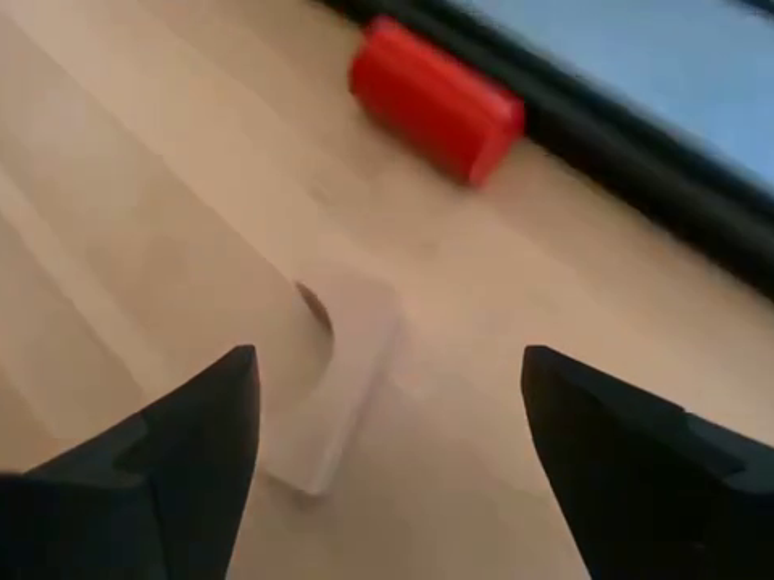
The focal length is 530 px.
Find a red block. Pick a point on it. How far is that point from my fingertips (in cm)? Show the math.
Where the fingertips would meet: at (391, 377), depth ≈ 10.9 cm
Red block: at (436, 97), depth ≈ 17.7 cm
Forward = object depth − fingertip depth = 17.7 − 10.9 = 6.8 cm
Right of the fingertips ≈ 2.2 cm
Down from the fingertips ≈ -8.3 cm
Distance = √(forward² + right² + down²) = √(6.8² + 2.2² + (-8.3)²) = 11.0 cm
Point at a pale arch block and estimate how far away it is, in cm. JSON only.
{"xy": [342, 379], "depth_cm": 17.1}
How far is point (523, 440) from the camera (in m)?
0.160
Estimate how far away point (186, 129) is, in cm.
21.6
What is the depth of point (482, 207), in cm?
18.9
